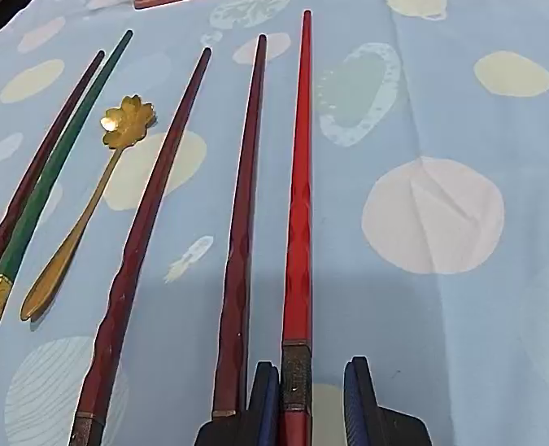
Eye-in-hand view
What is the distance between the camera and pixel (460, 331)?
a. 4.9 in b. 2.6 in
a.
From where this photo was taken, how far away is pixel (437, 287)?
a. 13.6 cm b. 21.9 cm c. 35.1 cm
a.
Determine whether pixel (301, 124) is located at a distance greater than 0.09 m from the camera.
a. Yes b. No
a.
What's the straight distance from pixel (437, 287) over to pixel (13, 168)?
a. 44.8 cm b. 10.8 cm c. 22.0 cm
c.
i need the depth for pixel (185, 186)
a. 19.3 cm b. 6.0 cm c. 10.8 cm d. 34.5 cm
a.
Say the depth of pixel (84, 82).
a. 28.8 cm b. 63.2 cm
a.
